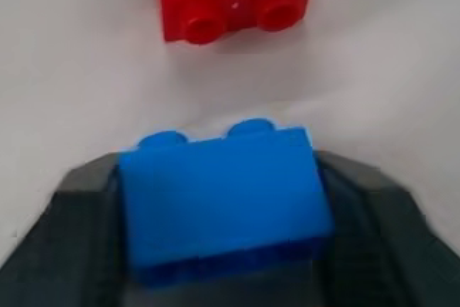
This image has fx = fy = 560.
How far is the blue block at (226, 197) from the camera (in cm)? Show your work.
Physical size ≈ 3.0 cm
Edges: (123, 215), (321, 182)
Size in pixels = sqrt((321 - 123)^2 + (215 - 182)^2) = 201 px
Depth = focal length * physical size / size in pixels = 560 * 3.0 / 201 = 8.4 cm
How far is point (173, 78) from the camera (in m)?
0.12
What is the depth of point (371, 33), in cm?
12.5
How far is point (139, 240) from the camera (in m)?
0.08
